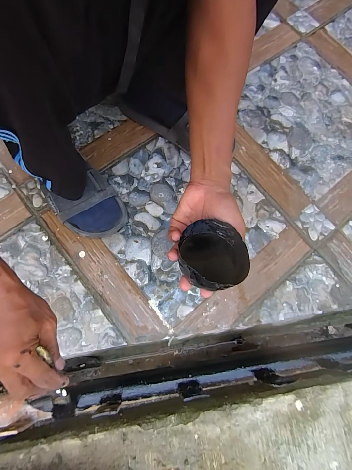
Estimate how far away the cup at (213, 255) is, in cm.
32.1
